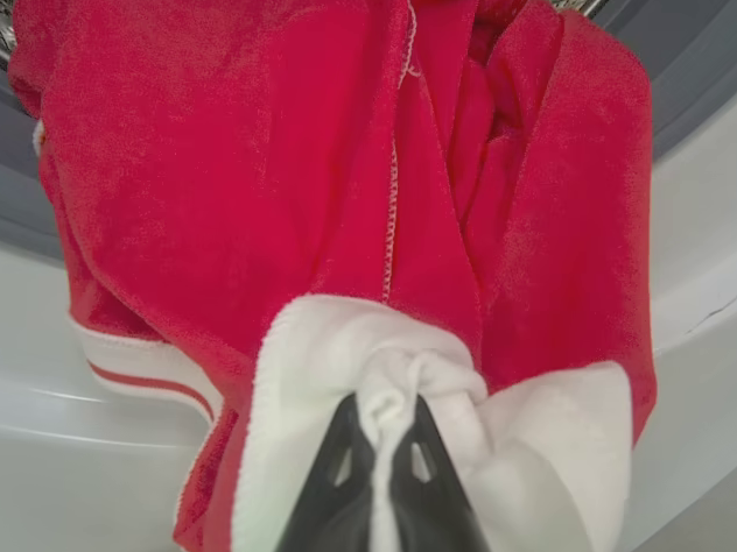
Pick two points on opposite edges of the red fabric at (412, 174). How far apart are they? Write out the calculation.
Real size ≈ 19.2 cm
Opposite edges: (66, 264), (649, 113)
Size in the image = √((649 - 66)² + (264 - 113)²) = 602 px
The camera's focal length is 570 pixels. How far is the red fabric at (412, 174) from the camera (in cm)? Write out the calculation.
Distance from the camera = focal length × real size / size in the image = 570 × 19.2 / 602 = 18.2 cm
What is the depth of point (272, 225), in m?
0.18
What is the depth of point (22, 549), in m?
0.33
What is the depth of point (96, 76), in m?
0.18
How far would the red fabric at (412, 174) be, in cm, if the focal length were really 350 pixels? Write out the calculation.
Distance from the camera = focal length × real size / size in the image = 350 × 19.2 / 602 = 11.2 cm
